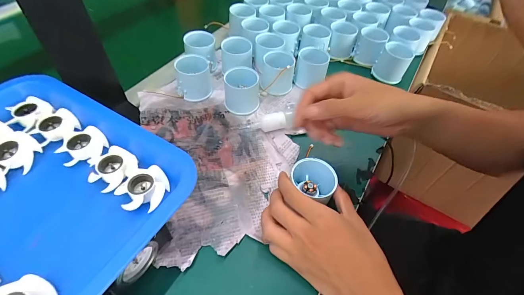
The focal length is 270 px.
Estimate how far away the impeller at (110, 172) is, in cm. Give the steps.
Endpoints: (90, 183), (125, 149)
True size: about 4.7 cm
Apparent size = sqrt((125 - 90)^2 + (183 - 149)^2) = 49 px
Distance = focal length * true size / apparent size = 270 * 4.7 / 49 = 25.9 cm
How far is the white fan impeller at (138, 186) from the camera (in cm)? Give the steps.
Endpoints: (115, 190), (170, 190)
True size: about 5.1 cm
Apparent size = 170 - 115 = 55 px
Distance = focal length * true size / apparent size = 270 * 5.1 / 55 = 25.0 cm
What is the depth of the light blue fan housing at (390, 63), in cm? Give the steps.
Endpoints: (403, 43), (381, 82)
True size: about 8.0 cm
Apparent size = sqrt((403 - 381)^2 + (82 - 43)^2) = 45 px
Distance = focal length * true size / apparent size = 270 * 8.0 / 45 = 48.0 cm
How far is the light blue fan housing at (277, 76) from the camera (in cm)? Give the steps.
Endpoints: (277, 50), (277, 96)
True size: about 7.4 cm
Apparent size = 96 - 50 = 46 px
Distance = focal length * true size / apparent size = 270 * 7.4 / 46 = 43.4 cm
